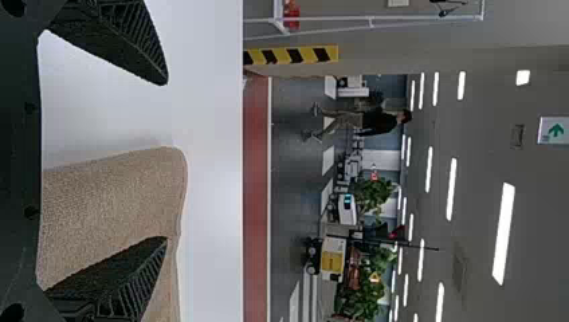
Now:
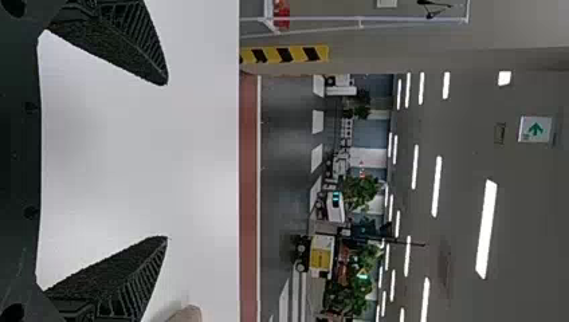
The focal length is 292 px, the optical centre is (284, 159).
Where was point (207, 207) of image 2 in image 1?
[208, 204]
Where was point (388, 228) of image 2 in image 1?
[401, 232]
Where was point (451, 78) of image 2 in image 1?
[467, 78]
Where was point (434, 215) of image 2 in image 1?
[448, 218]
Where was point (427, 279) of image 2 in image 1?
[441, 285]
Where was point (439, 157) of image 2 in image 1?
[454, 159]
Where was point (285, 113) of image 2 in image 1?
[296, 114]
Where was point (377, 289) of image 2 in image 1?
[390, 293]
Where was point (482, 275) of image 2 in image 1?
[499, 281]
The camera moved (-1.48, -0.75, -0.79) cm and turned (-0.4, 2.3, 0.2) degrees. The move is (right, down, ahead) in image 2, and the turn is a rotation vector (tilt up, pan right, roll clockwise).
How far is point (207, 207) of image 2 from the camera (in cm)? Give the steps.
Same point in image 1: (208, 204)
Lens distortion: small
Without the rotation = (208, 204) rotated by (0.4, -2.3, -0.2) degrees = (196, 203)
Shift in x = 196 - 207 = -11 px
Pixels from centre = 196 - 284 = -88 px
Depth = (focal length × move right - pixels from centre × move ahead) / shift = (292 × (-1.48) - (-88) × (-0.79)) / (-11) = (-432.16 - 69.52) / (-11) = -501.68 / (-11) = 45.6 cm
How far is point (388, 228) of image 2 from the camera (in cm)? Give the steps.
Same point in image 1: (401, 232)
Lens distortion: small
Without the rotation = (401, 232) rotated by (0.4, -2.3, -0.2) degrees = (388, 228)
Shift in x = 388 - 388 = 0 px, too small to triangulate
Estimated depth ≈ 637.2 cm
